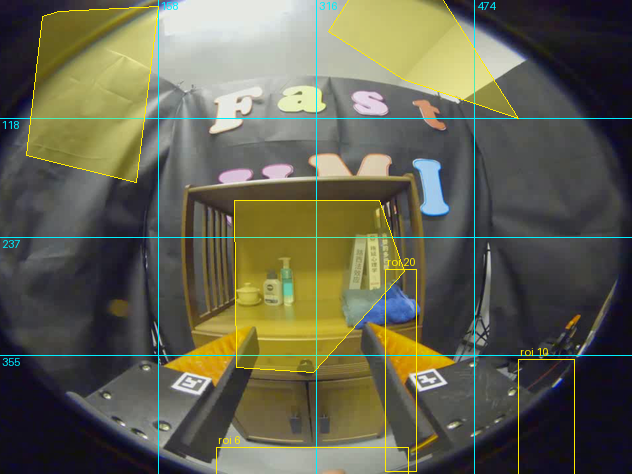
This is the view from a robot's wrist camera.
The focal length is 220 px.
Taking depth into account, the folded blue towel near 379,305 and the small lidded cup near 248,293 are 42.5 cm apart.
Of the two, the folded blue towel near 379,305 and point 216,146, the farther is point 216,146.
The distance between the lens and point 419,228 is 45.7 cm.
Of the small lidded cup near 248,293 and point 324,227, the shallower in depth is the small lidded cup near 248,293.
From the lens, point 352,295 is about 53.1 cm away.
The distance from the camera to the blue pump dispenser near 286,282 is 70.1 cm.
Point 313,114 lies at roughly 92.4 cm from the camera.
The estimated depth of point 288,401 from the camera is 34.6 cm.
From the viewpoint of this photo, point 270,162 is 88.5 cm away.
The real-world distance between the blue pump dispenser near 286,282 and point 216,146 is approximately 79.0 cm.
